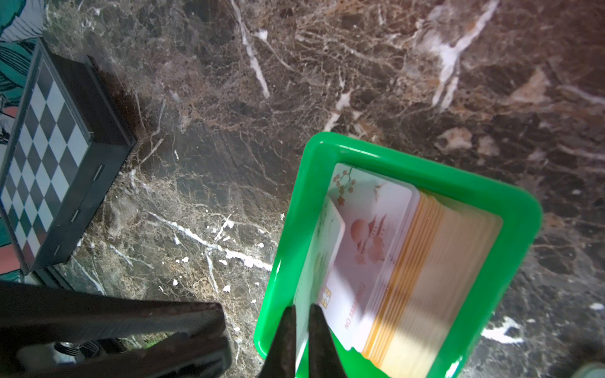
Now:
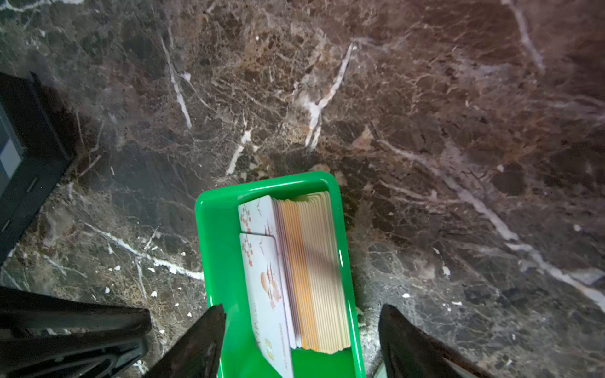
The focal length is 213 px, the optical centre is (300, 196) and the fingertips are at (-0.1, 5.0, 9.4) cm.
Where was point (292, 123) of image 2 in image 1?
[412, 76]
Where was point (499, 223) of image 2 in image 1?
out of view
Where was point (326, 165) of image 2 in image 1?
[465, 130]
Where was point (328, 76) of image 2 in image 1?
[473, 3]
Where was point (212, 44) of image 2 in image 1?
out of view
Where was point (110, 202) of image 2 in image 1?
[175, 189]
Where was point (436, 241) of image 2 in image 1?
out of view
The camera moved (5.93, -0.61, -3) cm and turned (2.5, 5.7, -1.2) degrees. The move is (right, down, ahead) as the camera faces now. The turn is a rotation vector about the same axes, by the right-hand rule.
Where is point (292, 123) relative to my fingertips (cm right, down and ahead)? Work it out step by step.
Same point in image 1: (412, 76)
Lens distortion: small
Corrected for the turn = (412, 76) rotated by (-2.5, -5.7, 1.2) degrees = (386, 95)
Shift in x = 386 - 292 = 94 px
Pixels from centre = 386 - 300 = 86 px
Depth = (focal length * move right - pixels from centre * move ahead) / shift = (213 * 5.93 - 86 * (-3)) / 94 = (1263.09 - (-258)) / 94 = 1521.09 / 94 = 16.2 cm
Right of the camera ~ -0.6 cm
Down from the camera ~ -5.2 cm
Offset = (right, down, depth) - fingertips = (-0.6, -5.2, 16.2) - (-0.1, 5.0, 9.4) = (-0.5, -10.2, 6.8) cm
Is that point where the fingertips would close? no
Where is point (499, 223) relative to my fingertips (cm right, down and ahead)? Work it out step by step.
Same point in image 1: out of view, so can't triangulate
Depth by eye ~ 12.5 cm
Right of the camera = (x - centre x) * depth / focal length = (499 - 300) * 12.5 / 213 = 11.7 cm
Down from the camera = (y - centre y) * depth / focal length = (223 - 196) * 12.5 / 213 = 1.6 cm
Offset = (right, down, depth) - fingertips = (11.7, 1.6, 12.5) - (-0.1, 5.0, 9.4) = (11.8, -3.4, 3.1) cm
Is that point where the fingertips would close? no
